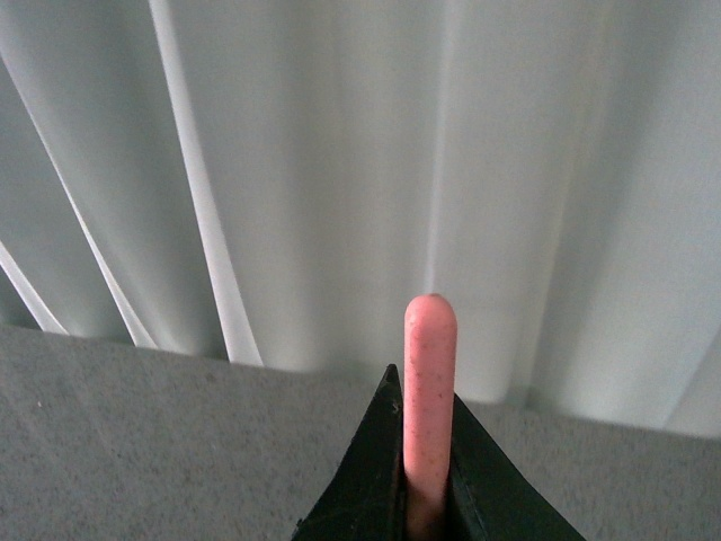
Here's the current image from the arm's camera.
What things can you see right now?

I can see a pink rod, dark pointed pieces on either side of it, a grey speckled surface and a pale curtain.

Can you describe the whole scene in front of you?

A pink rod with small dark specks stands upright at the bottom of the view, between two dark pointed pieces that are probably part of my gripper. Behind it is a grey speckled surface with nothing else on it. A pale, pleated curtain or similar cloth fills the background.

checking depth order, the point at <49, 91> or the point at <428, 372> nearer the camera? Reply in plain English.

Of the point at <49, 91> and the point at <428, 372>, the camera is closer to the point at <428, 372>.

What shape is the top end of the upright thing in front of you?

Rounded, like a dome.

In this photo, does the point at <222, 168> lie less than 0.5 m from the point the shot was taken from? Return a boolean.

True

